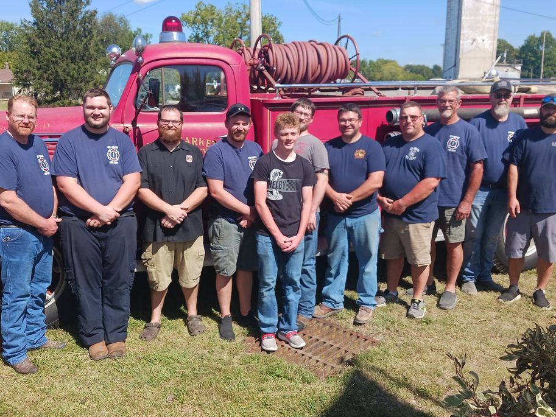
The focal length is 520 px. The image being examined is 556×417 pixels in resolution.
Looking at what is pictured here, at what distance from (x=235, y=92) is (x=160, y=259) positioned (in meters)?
1.62

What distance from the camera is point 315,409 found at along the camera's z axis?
10.7ft

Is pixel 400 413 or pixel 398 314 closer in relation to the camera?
pixel 400 413

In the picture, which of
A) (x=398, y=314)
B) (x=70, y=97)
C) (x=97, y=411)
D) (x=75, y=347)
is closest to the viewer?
(x=97, y=411)

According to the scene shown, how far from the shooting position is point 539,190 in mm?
4650

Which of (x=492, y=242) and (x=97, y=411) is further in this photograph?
(x=492, y=242)

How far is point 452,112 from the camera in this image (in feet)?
15.3

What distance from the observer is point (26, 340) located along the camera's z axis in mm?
3711

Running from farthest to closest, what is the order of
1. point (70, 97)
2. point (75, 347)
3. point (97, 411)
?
point (70, 97) → point (75, 347) → point (97, 411)

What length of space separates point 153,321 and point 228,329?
613 millimetres

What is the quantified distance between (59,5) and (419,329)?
46.4 metres

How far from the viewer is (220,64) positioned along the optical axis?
14.9 feet

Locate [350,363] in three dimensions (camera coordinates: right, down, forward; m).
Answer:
(0.52, 1.11, 3.84)

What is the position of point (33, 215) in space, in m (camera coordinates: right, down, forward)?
(-1.63, 0.05, 3.39)

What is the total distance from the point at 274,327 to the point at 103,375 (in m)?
1.29

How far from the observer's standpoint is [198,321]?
4268 mm

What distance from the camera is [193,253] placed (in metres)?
4.08

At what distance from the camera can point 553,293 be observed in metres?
5.21

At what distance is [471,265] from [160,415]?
135 inches

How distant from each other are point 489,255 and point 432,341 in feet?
4.90

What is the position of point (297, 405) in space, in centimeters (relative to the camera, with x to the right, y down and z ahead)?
(12, 121, 329)

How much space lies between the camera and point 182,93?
4472 millimetres

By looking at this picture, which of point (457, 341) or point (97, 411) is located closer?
point (97, 411)
